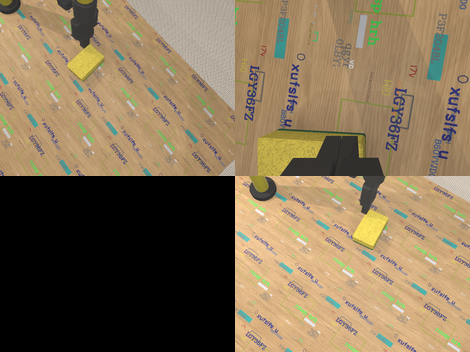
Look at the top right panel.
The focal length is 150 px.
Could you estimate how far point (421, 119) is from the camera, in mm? 168
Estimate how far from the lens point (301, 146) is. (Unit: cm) 15.4
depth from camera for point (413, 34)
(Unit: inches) 6.6
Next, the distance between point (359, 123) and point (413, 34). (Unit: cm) 11.8
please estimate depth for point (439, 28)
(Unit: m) 0.162
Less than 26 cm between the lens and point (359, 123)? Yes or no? Yes.
